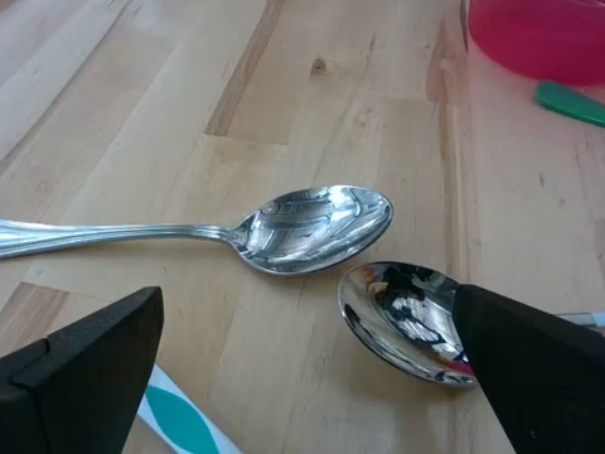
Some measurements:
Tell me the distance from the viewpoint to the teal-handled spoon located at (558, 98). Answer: 0.206 meters
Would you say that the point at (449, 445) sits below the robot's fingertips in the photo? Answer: yes
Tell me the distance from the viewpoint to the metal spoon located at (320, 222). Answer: 0.152 meters
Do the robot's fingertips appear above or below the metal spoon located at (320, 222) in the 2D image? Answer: below
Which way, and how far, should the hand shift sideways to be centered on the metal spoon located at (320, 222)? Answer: right 0.008 meters
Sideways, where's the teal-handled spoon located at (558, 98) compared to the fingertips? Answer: right 0.136 meters
